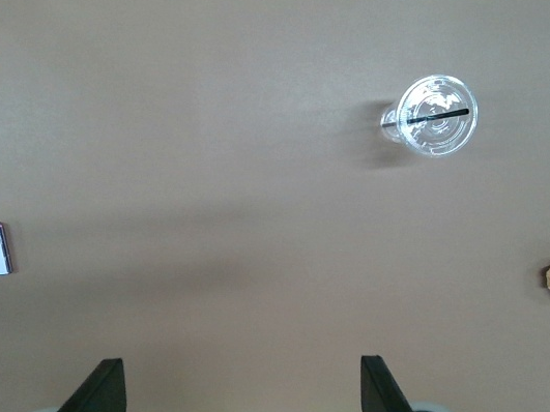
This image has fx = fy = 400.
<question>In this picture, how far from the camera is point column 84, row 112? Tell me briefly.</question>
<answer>Relative to the camera, point column 84, row 112 sits at a depth of 0.616 m.</answer>
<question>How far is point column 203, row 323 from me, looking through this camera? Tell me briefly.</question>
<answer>Along the camera's viewing axis, point column 203, row 323 is 0.669 m out.</answer>
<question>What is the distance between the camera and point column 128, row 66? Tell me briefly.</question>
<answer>From where the picture was taken, point column 128, row 66 is about 0.606 m away.</answer>
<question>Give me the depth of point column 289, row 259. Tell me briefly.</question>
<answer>In this image, the depth of point column 289, row 259 is roughly 0.652 m.</answer>
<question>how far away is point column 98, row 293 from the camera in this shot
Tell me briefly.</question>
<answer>The z-distance from the camera to point column 98, row 293 is 0.660 m.</answer>
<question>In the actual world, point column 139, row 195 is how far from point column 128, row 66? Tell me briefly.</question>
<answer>Point column 139, row 195 and point column 128, row 66 sit about 0.196 m from each other.</answer>
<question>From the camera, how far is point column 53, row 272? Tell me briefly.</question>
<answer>From where the picture was taken, point column 53, row 272 is about 0.654 m away.</answer>
